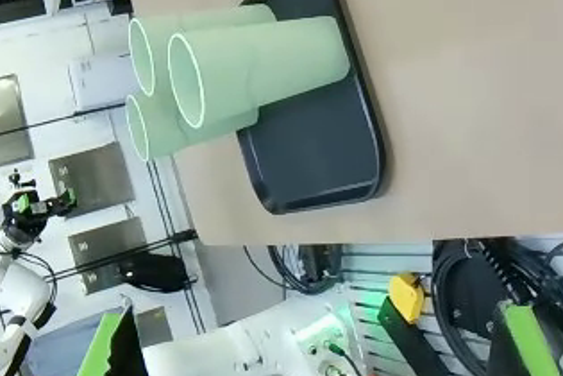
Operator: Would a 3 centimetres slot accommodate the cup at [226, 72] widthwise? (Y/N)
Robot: N
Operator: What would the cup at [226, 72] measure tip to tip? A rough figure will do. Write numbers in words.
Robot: seventeen centimetres
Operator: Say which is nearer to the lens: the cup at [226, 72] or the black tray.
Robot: the cup
